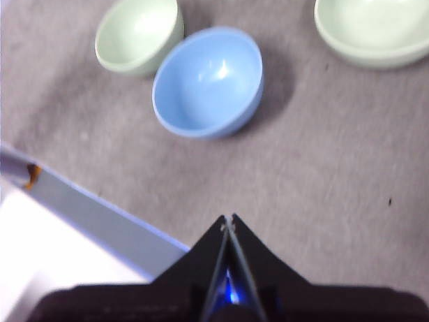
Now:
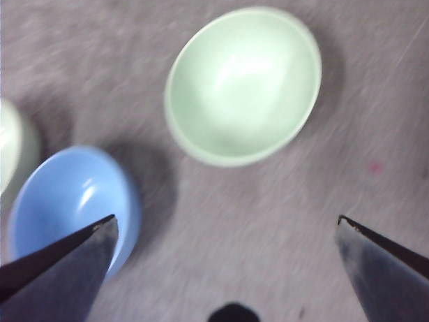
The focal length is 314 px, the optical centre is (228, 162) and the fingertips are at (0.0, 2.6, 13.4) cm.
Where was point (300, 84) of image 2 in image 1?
out of view
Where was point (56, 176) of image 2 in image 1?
[200, 52]
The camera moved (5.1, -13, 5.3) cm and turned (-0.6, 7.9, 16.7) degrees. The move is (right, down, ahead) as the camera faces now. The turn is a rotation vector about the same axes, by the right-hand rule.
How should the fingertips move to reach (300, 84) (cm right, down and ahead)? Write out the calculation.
In image 1: out of view, so can't triangulate
Estimated depth: about 27.9 cm
Right of the camera = (x - centre x) * depth / focal length = (300 - 228) * 27.9 / 314 = 6.4 cm
Down from the camera = (y - centre y) * depth / focal length = (84 - 162) * 27.9 / 314 = -6.9 cm
From the fingertips = (right, down, depth) - fingertips = (6.4, -6.9, 27.9) - (0.0, 2.6, 13.4) = (6.4, -9.5, 14.5) cm
Between the fingers? no
